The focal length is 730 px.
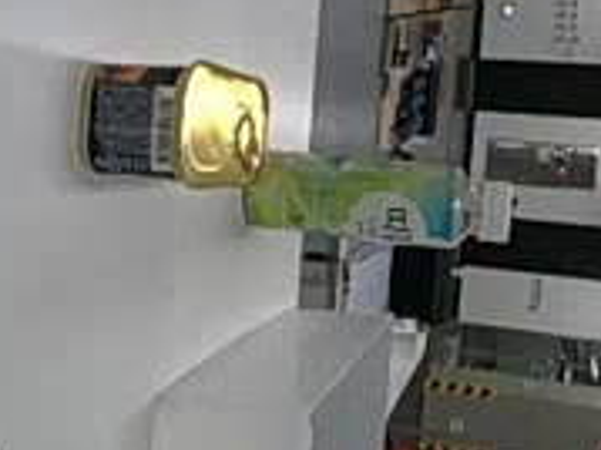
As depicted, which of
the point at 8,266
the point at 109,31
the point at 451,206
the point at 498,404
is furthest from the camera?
the point at 498,404

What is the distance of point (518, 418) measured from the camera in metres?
7.85

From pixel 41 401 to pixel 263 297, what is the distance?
0.887ft

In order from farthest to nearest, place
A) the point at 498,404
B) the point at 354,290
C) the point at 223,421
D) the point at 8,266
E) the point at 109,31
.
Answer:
the point at 498,404 > the point at 354,290 > the point at 223,421 > the point at 109,31 > the point at 8,266

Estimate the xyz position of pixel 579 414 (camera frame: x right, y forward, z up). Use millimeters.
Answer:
(2956, 7657, -2006)

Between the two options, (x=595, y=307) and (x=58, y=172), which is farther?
(x=595, y=307)

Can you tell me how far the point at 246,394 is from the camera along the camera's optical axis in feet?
1.40

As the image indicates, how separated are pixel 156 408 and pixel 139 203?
0.395 ft

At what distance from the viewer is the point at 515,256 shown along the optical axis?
856.5 centimetres

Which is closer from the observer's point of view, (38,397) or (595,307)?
(38,397)

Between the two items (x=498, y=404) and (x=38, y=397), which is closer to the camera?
(x=38, y=397)

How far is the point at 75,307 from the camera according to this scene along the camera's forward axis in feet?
1.11

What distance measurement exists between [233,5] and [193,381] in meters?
0.24

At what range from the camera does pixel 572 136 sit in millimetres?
8086

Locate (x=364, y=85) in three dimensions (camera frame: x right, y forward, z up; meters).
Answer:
(0.423, 4.704, 0.918)

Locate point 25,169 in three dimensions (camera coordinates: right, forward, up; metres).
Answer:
(-0.108, 0.293, 0.022)

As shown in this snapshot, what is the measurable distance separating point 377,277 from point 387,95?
3.75 meters

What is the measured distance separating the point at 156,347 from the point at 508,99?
8328mm

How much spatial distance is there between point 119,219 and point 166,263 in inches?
2.40

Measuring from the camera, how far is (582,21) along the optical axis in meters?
7.80

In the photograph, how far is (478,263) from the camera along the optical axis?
874.8 cm

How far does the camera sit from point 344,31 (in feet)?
13.71

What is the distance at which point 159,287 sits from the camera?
0.41 metres
